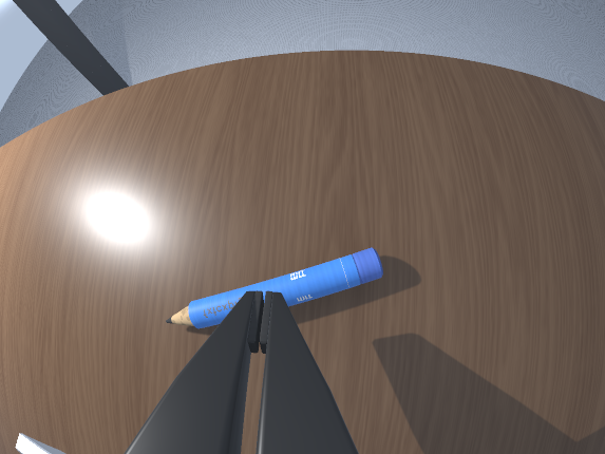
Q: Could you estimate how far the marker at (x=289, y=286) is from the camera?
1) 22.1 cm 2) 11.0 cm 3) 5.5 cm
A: 2
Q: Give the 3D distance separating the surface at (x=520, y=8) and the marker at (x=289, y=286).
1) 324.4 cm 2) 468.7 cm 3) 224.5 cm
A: 3
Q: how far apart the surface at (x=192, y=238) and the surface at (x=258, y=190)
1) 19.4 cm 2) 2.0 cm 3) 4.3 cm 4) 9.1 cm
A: 3
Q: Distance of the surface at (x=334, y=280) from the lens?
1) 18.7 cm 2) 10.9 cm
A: 2
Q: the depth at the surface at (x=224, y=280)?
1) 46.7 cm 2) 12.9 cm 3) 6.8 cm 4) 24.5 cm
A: 2
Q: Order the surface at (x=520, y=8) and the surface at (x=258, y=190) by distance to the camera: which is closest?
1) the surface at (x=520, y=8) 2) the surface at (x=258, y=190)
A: 2
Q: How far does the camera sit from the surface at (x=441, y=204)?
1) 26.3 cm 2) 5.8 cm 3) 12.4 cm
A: 3
